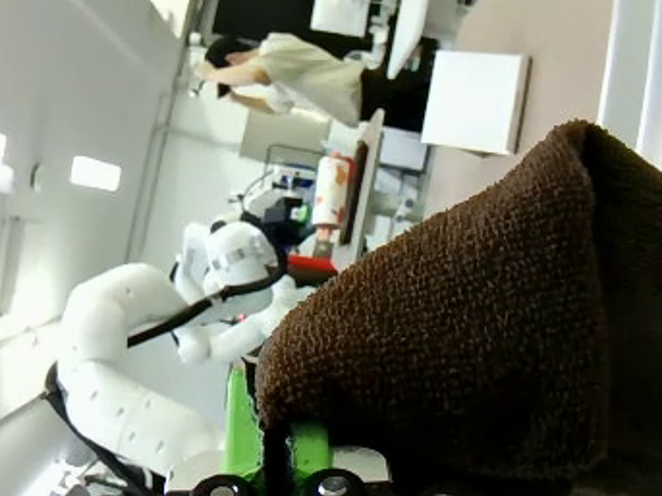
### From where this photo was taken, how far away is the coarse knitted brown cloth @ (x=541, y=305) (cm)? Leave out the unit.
12.0

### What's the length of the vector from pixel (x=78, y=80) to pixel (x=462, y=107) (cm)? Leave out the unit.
361.7

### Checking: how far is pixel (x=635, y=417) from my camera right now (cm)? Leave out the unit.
13.8

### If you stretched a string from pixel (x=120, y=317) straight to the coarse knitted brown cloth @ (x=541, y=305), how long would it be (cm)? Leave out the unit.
108.5

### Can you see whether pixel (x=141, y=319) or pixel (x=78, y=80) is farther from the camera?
pixel (x=78, y=80)

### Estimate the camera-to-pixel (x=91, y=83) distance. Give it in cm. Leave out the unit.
411.1

